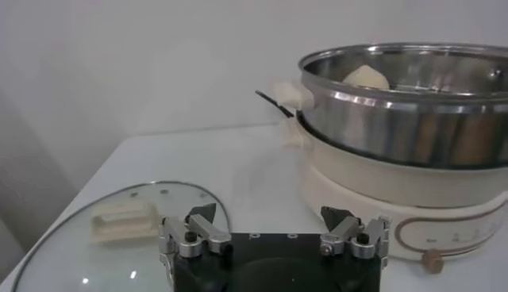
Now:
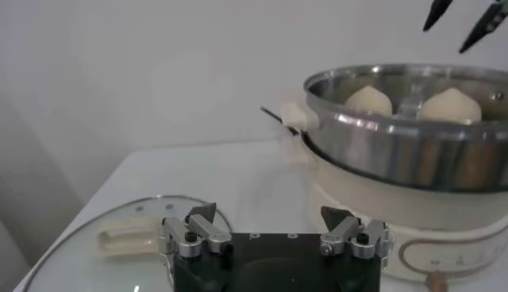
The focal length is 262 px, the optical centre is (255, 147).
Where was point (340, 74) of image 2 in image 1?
[337, 54]
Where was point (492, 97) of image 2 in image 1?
[491, 74]
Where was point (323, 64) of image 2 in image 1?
[319, 46]
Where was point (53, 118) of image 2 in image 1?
[43, 105]
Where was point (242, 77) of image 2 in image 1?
[236, 60]
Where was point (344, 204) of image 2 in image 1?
[340, 185]
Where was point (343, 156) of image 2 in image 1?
[339, 135]
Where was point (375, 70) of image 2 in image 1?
[372, 50]
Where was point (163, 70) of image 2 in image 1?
[154, 53]
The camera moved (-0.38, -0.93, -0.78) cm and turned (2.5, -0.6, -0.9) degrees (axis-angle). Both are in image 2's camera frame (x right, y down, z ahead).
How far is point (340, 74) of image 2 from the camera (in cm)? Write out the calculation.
In image 1: (337, 54)
Lens distortion: small
Corrected for the turn = (337, 54) rotated by (-2.5, 0.6, 0.9) degrees = (340, 68)
Parallax in y = 68 - 74 = -6 px, too small to triangulate
Estimated depth ~ 42.7 cm
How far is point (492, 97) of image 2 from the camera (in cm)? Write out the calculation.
In image 1: (491, 74)
Lens distortion: small
Corrected for the turn = (491, 74) rotated by (-2.5, 0.6, 0.9) degrees = (494, 89)
Parallax in y = 89 - 97 = -8 px, too small to triangulate
Estimated depth ~ 36.3 cm
